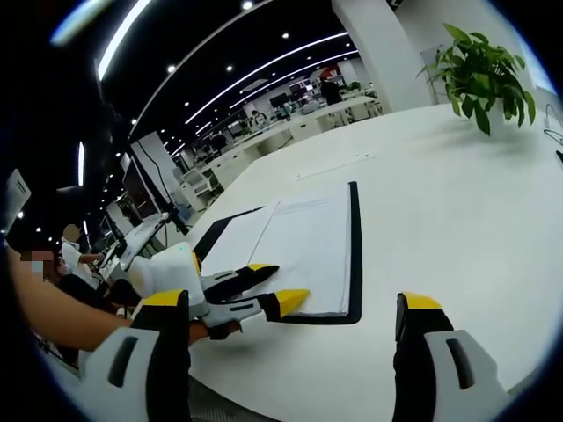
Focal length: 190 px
What distance is there between the surface at (251, 302) and the surface at (313, 149)? Roughly is fine.
Answer:
73 cm
Depth estimate for the surface at (396, 191), please. Roughly is fine.
Answer:
31 cm
how far behind the surface at (251, 302), depth-wise, is the surface at (313, 149)? Roughly is fine.
Answer:
60 cm
Depth comparison between the surface at (319, 191) and the surface at (360, 109): which is farther?
Answer:
The surface at (360, 109)
Tell me the distance between the camera and the surface at (214, 225). Roughly is fine.
Answer:
60 cm
Does the surface at (338, 196) fall at a range of less than 20 cm from the camera?
Answer:
No
